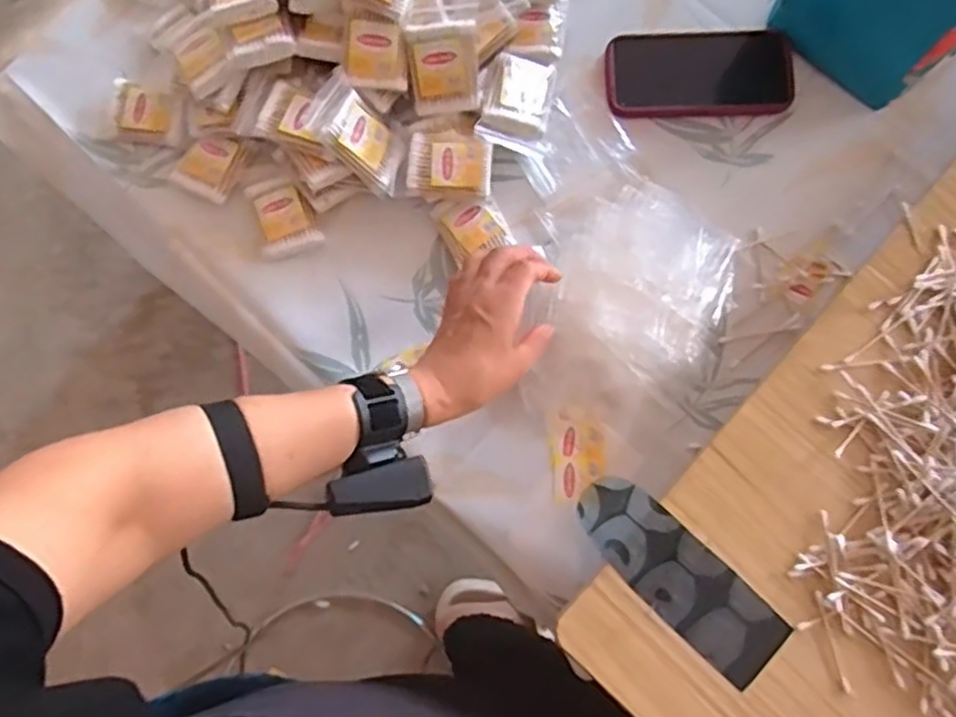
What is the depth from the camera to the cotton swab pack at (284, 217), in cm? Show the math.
Edge pixels: (272, 189), (296, 254)
Actual size parallel to the image plane ≈ 6.3 cm
Size in pixels = √((296 - 272)² + (254 - 189)²) = 69 px
Focal length ≈ 720 px
Depth = focal length × actual size / size in pixels = 720 × 6.3 / 69 = 65.7 cm
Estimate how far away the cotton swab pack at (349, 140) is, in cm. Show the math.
Edge pixels: (313, 99), (395, 194)
Actual size parallel to the image plane ≈ 10.7 cm
Size in pixels = √((395 - 313)² + (194 - 99)²) = 125 px
Depth = focal length × actual size / size in pixels = 720 × 10.7 / 125 = 61.6 cm
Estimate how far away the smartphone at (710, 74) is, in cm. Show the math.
Edge pixels: (605, 77), (793, 72)
Actual size parallel to the image plane ≈ 17.7 cm
Size in pixels = √((793 - 605)² + (77 - 72)²) = 188 px
Depth = focal length × actual size / size in pixels = 720 × 17.7 / 188 = 67.8 cm
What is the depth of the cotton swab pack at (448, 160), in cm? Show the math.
Edge pixels: (406, 164), (491, 164)
Actual size parallel to the image plane ≈ 7.5 cm
Size in pixels = 491 - 406 = 85 px
Depth = focal length × actual size / size in pixels = 720 × 7.5 / 85 = 63.5 cm
